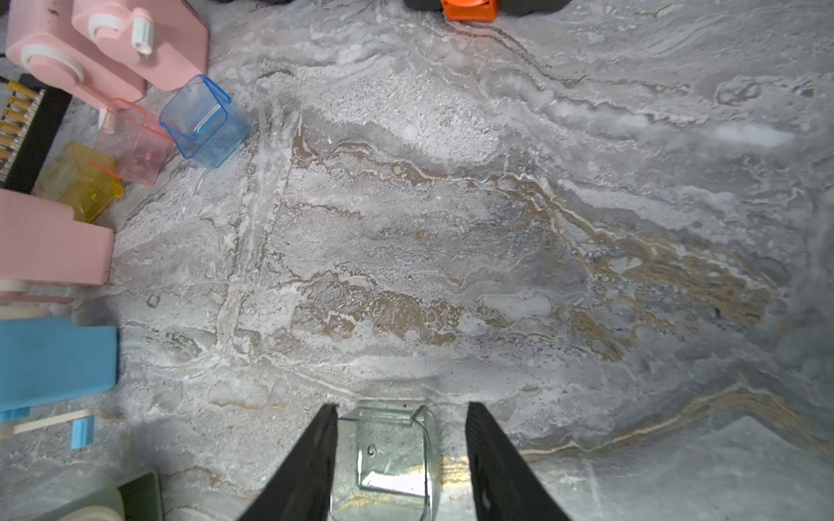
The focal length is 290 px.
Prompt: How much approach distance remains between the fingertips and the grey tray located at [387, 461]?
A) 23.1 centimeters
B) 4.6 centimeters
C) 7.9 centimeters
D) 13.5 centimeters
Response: B)

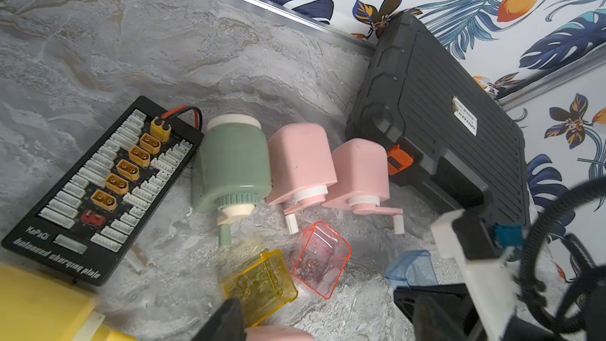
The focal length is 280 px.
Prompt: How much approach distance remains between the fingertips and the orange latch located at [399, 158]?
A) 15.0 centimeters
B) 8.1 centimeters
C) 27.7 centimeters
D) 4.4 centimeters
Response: C)

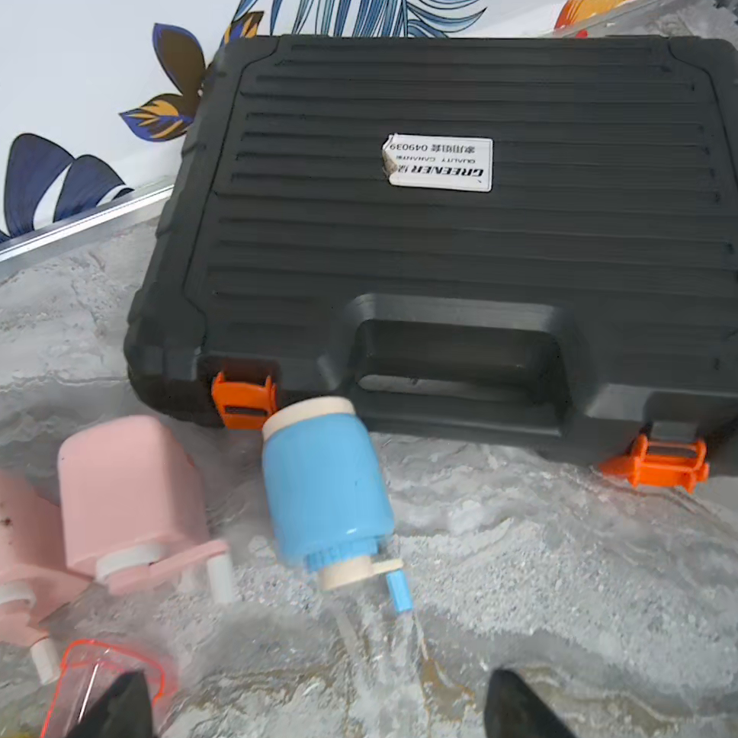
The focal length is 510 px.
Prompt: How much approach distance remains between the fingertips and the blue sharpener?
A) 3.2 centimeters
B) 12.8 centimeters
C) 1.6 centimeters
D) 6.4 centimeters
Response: B)

